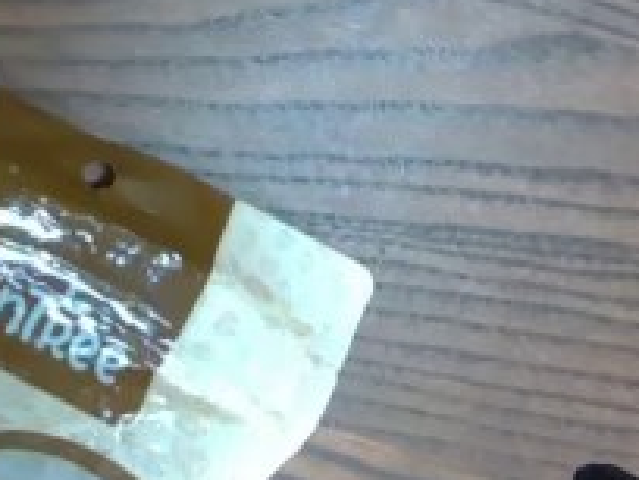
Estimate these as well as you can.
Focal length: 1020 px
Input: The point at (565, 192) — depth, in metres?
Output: 0.292 metres
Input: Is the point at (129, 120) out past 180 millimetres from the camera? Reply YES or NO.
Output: YES
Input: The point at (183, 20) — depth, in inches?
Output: 10.3 inches
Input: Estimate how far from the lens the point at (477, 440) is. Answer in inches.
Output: 11.5 inches
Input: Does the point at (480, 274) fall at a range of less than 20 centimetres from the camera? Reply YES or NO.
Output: NO
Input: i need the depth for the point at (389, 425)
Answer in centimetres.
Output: 28.7 centimetres
